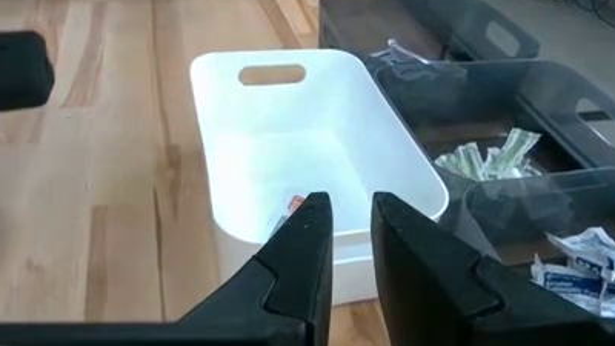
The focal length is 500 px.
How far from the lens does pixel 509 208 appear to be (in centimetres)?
32.9

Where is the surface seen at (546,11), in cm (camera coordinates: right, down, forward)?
(152.5, -102.8, 307.9)

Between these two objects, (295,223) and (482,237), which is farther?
(482,237)

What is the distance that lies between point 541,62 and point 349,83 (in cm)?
18.5

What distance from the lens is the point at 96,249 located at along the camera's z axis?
34.0 centimetres

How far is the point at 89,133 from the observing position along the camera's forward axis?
0.427 m

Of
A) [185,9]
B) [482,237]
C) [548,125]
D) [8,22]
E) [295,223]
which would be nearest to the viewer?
[295,223]

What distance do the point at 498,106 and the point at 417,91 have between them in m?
0.096

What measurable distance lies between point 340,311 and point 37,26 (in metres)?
0.470

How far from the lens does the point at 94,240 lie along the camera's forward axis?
1.134ft

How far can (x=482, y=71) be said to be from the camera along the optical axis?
45.0 centimetres

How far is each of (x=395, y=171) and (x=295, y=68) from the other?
0.439ft

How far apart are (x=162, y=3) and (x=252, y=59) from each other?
303mm

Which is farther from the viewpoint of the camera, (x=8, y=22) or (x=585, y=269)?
(x=8, y=22)

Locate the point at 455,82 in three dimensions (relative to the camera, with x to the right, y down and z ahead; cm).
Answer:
(13.7, -8.4, 45.4)

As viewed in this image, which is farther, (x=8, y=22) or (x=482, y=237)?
(x=8, y=22)

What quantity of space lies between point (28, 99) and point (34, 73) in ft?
0.055

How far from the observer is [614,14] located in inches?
121.60

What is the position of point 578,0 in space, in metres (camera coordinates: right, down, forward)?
(1.852, -1.173, 3.281)

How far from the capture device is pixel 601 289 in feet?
0.998

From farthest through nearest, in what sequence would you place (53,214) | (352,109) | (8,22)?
(8,22) → (352,109) → (53,214)

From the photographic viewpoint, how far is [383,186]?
374mm

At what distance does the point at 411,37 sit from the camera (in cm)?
57.4
